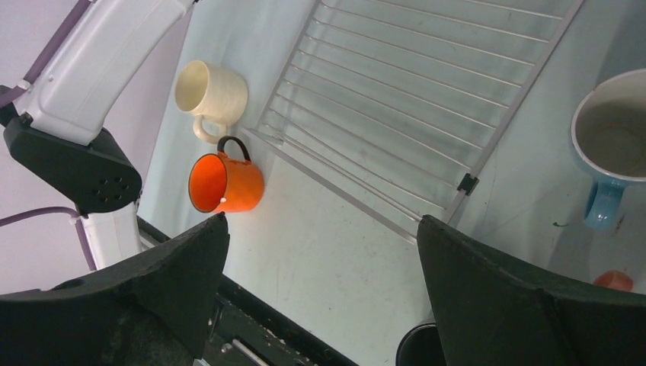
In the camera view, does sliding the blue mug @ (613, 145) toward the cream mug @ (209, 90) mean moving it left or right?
left

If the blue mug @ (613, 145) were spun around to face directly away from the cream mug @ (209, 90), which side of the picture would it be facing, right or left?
right

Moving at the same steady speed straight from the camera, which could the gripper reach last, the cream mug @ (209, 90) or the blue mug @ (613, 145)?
the cream mug

